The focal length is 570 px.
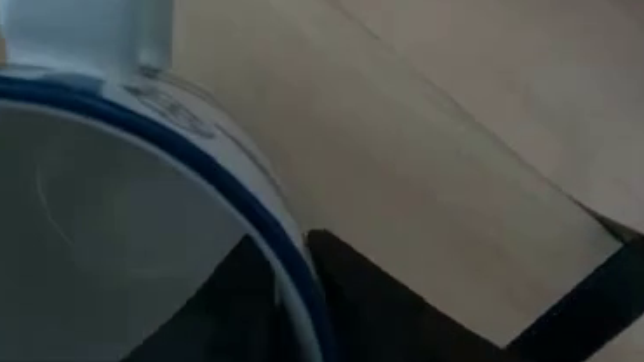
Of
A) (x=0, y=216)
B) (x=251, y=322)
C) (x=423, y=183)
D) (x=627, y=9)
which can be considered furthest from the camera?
(x=627, y=9)

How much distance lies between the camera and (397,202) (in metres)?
0.161

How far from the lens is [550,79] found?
0.942 feet

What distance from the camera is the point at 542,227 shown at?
15.3cm

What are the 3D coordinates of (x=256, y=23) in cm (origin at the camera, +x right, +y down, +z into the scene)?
(-2.0, -4.8, 16.9)

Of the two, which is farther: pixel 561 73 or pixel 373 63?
pixel 561 73

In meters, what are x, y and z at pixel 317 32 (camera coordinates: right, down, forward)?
(-0.002, -0.044, 0.165)

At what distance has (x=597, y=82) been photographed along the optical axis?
28.3 cm

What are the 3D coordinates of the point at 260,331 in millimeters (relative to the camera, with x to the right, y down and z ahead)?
(-8, 18, 67)

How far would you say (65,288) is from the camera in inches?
4.89

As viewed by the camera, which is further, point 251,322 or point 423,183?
point 423,183

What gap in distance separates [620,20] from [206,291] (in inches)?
10.63

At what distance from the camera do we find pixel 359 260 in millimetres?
92

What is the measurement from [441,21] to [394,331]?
0.838ft

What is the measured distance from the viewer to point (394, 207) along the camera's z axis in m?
0.161

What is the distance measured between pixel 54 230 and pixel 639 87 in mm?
264

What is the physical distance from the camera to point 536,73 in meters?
0.288

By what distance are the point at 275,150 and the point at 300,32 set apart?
0.117 ft

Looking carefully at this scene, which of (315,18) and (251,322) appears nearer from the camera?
(251,322)

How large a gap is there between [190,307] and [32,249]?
7.0cm

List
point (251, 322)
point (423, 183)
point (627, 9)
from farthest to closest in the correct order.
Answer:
point (627, 9), point (423, 183), point (251, 322)

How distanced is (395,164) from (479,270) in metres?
0.035

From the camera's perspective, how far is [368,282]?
0.083 metres
